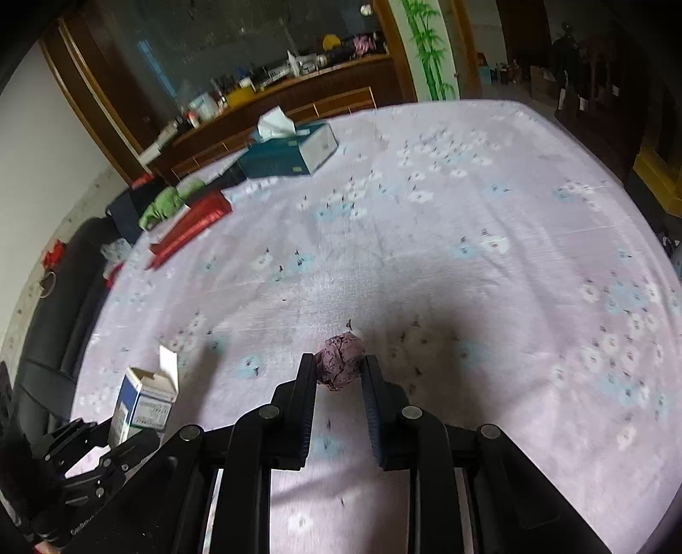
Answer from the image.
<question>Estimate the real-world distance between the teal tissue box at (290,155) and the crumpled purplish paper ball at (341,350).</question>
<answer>Somewhere around 293 millimeters.</answer>
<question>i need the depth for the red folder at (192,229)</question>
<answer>Roughly 352 millimeters from the viewpoint.</answer>
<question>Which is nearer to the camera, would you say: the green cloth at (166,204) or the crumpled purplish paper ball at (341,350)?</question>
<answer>The nearer one is the crumpled purplish paper ball.</answer>
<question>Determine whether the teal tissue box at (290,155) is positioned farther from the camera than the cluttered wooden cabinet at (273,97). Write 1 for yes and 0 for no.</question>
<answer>0</answer>
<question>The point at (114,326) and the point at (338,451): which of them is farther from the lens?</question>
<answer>The point at (114,326) is farther.</answer>
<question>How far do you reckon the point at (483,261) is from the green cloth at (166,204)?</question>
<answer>Close to 554 millimeters.</answer>
